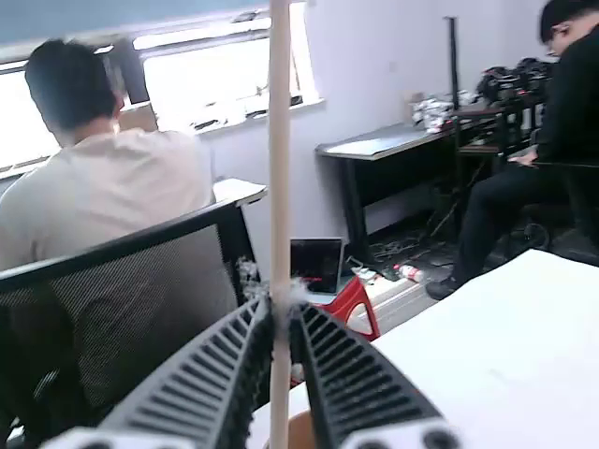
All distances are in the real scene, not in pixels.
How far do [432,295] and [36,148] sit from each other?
1.883 meters

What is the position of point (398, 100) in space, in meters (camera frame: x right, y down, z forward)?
(0.585, -0.747, 2.534)

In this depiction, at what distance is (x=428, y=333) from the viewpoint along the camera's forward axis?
58.8cm

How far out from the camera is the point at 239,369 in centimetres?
9.6

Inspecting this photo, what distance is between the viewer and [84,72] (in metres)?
0.810

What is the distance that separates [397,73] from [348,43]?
358 mm

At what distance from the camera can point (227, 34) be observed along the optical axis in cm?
213.2

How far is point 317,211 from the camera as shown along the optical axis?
8.005ft

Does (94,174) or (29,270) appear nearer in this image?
(29,270)

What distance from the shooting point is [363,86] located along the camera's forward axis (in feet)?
7.983

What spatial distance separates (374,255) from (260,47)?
1307 millimetres

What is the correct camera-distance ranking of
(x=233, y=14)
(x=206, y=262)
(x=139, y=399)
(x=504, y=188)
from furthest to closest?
(x=233, y=14)
(x=504, y=188)
(x=206, y=262)
(x=139, y=399)

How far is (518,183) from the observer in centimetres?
164.0

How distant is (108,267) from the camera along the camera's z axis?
62.5cm

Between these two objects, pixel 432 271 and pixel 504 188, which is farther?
pixel 432 271

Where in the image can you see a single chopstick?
(278, 140)

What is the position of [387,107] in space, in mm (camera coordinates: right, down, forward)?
(513, -702, 2513)

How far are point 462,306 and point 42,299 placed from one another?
2.007 feet
